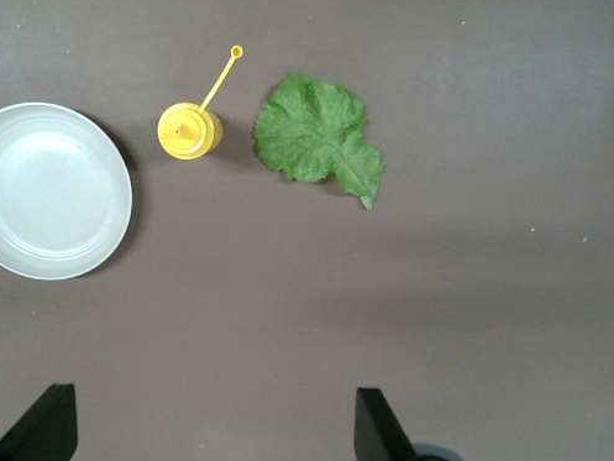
| closer to fingertips, the yellow squeeze bottle vs the lettuce leaf | The yellow squeeze bottle |
